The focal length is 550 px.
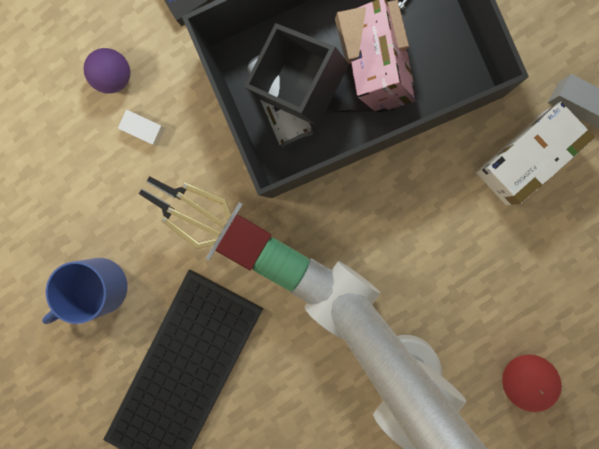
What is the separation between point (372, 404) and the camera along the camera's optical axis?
83.5cm

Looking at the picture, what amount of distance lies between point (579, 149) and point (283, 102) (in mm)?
403

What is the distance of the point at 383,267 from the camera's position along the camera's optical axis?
83.0 cm

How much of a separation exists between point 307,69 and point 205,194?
227 mm

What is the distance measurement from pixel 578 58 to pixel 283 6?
0.442 meters

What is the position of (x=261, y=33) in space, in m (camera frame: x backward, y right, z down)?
(-0.841, -0.058, -0.293)

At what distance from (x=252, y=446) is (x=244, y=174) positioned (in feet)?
1.393

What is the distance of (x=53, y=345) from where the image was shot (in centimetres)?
88.5

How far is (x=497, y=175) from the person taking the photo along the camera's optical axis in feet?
2.419

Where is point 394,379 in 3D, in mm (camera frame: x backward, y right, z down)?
(-599, 105, 171)

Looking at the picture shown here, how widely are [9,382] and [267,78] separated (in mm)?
636

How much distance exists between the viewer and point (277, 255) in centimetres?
75.3

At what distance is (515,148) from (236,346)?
19.59 inches

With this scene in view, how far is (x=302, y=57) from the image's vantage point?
0.779 metres

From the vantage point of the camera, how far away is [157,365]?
2.791 feet

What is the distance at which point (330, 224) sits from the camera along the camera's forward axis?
83.7 centimetres

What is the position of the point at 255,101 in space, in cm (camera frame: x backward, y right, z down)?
(-84.4, -6.8, -19.0)

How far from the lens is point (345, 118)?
2.723ft
